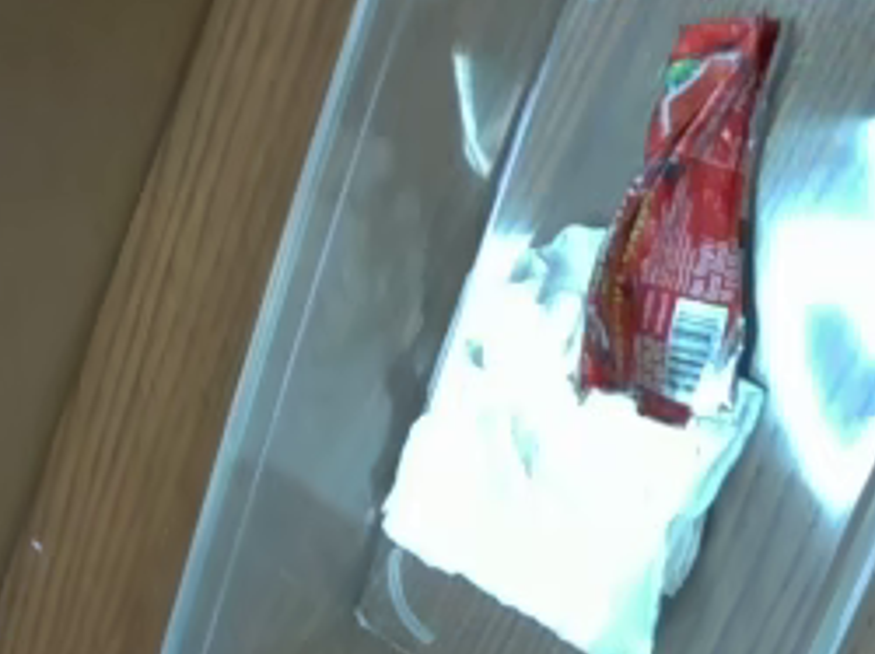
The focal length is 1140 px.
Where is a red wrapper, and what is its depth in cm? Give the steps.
Location: (663, 344)
Endpoints: (651, 419), (714, 21)
Size in the image = √((714 - 651)² + (419 - 21)²) = 403 px
Real size ≈ 13.0 cm
Depth = focal length × real size / size in the image = 1140 × 13.0 / 403 = 36.8 cm
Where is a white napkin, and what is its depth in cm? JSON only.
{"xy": [554, 491], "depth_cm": 38.9}
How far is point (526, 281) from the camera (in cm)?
39.3
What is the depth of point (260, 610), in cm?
38.8
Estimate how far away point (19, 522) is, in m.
0.52
